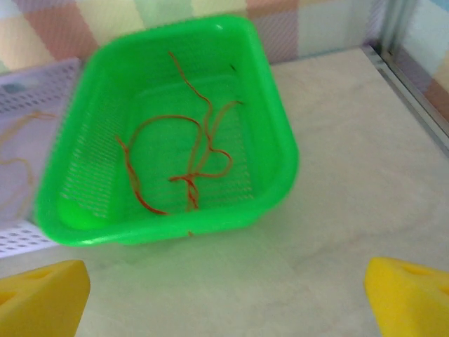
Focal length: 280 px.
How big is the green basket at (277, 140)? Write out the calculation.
Actual span: about 26.6 cm
Edge pixels: (52, 148), (285, 113)
Span in the image = sqrt((285 - 52)^2 + (148 - 113)^2) = 236 px
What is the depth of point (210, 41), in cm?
46.7
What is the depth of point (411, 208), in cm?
30.3
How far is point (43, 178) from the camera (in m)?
0.291
